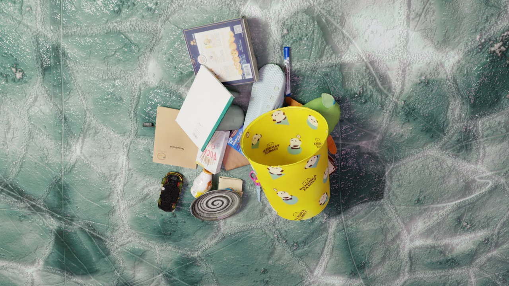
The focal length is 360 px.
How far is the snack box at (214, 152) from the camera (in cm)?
116.9
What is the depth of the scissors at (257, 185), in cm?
125.6
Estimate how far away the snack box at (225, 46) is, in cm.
103.0
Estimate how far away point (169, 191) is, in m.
1.240
